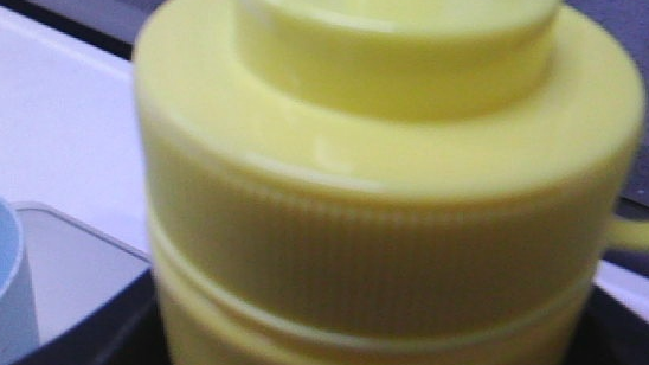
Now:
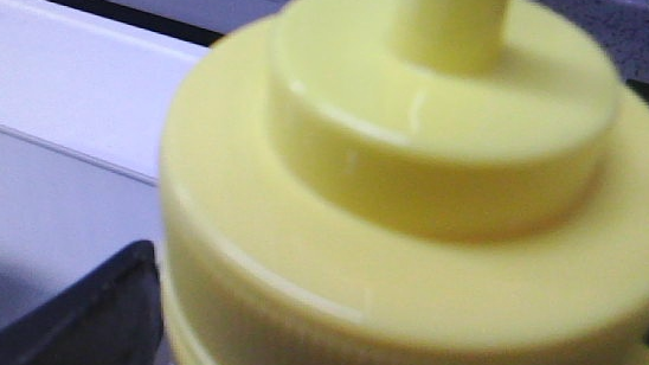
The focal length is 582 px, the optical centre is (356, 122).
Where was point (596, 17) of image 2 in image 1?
hidden
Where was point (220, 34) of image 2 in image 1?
hidden
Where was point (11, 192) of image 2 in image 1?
[72, 286]
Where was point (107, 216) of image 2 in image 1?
hidden
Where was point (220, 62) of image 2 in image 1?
moved
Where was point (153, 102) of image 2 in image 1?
hidden
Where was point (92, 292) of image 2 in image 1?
on the gripper
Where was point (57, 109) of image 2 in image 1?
[103, 174]
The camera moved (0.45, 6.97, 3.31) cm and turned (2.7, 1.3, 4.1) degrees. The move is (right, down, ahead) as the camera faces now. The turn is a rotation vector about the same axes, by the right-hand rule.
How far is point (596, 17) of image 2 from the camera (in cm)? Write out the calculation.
Same point in image 1: hidden, so can't triangulate
Estimated depth ≈ 29.4 cm
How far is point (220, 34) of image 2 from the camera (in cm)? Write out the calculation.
Same point in image 1: hidden, so can't triangulate
Estimated depth ≈ 40.5 cm
